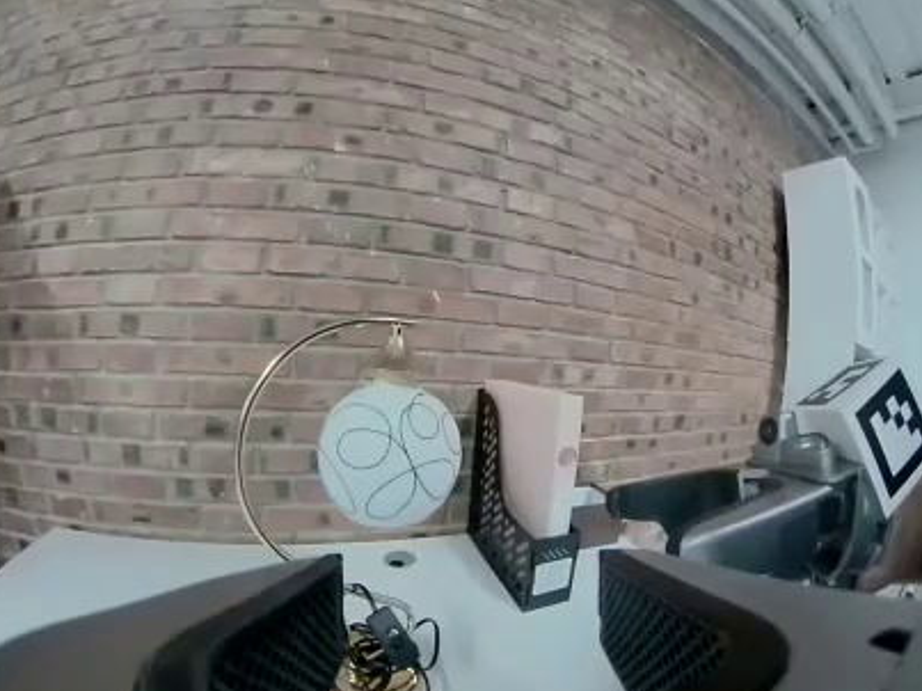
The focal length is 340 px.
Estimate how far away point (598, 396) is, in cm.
76.5
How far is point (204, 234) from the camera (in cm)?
47.5
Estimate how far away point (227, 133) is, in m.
0.46
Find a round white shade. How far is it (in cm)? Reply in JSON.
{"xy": [387, 442], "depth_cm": 25.6}
